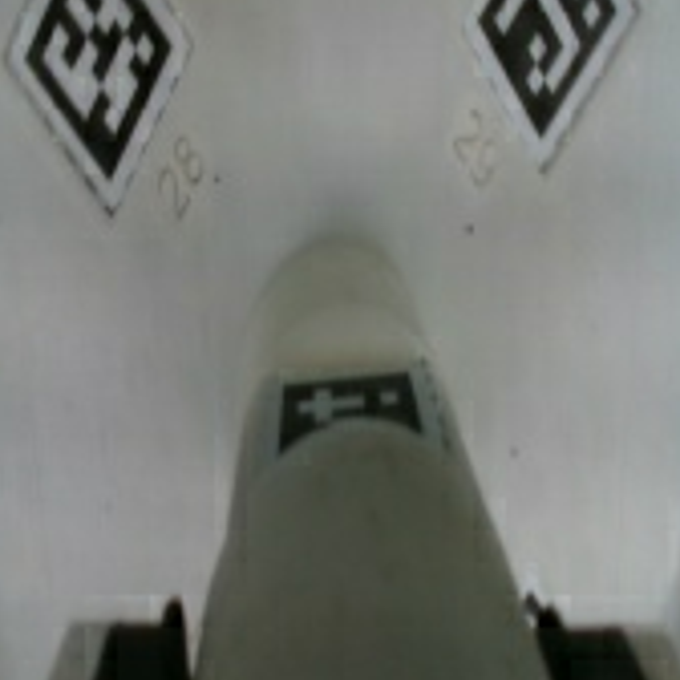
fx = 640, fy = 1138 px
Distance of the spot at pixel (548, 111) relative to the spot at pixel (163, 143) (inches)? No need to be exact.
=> 3 inches
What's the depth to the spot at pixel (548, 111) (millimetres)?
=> 150 millimetres
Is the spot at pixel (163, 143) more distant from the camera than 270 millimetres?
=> no
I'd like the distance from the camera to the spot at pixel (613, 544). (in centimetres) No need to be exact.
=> 17 centimetres
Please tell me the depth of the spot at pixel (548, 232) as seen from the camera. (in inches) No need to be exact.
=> 6 inches
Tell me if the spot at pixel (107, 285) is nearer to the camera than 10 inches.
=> yes
